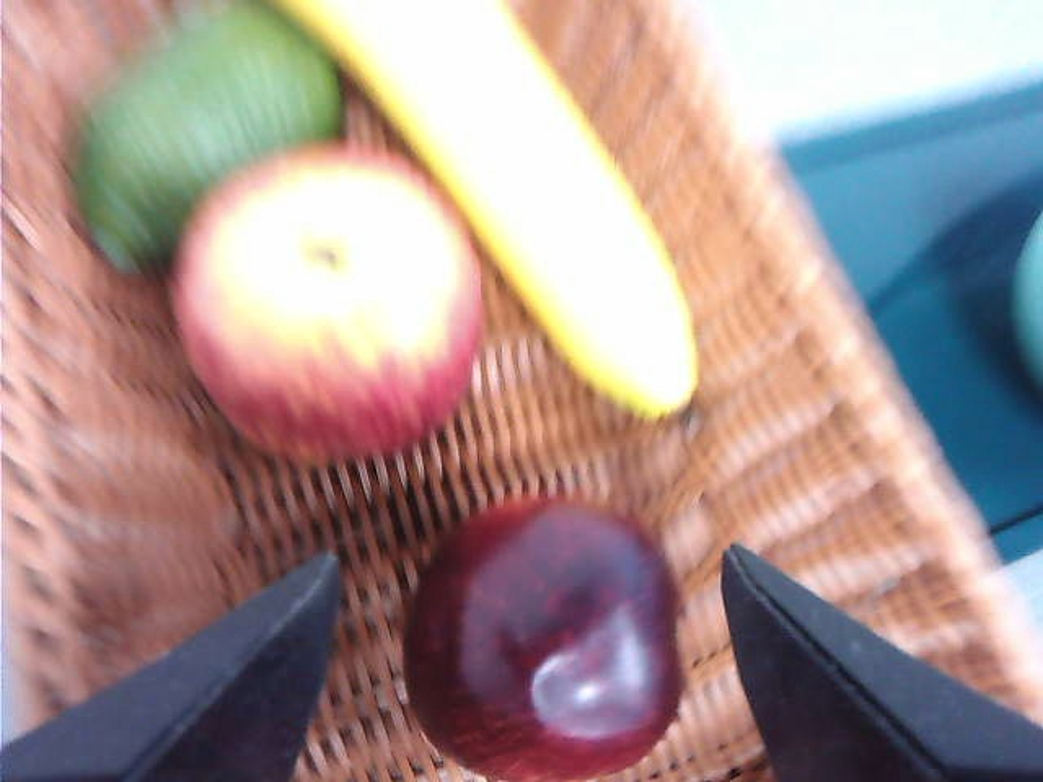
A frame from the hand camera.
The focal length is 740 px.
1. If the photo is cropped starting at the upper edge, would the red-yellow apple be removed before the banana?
no
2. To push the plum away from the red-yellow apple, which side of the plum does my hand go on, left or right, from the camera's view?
left
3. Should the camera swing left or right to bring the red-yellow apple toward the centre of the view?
left
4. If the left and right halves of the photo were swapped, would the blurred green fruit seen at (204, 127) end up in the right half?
yes
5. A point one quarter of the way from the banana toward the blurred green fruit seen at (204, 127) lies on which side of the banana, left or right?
left
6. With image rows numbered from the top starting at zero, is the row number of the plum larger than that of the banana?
yes
